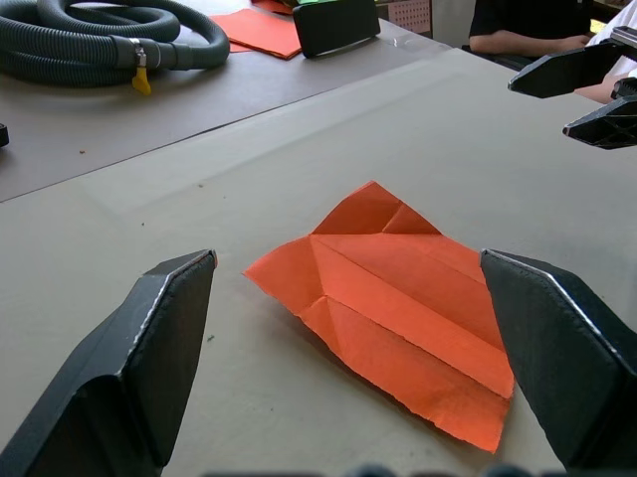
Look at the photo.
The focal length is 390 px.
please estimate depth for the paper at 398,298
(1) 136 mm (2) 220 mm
2
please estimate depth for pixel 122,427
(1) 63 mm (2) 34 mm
1
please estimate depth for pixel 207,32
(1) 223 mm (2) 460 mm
2
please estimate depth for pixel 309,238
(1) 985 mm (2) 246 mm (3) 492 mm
2
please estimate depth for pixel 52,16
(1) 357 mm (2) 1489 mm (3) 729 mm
1
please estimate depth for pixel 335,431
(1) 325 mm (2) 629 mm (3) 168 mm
3
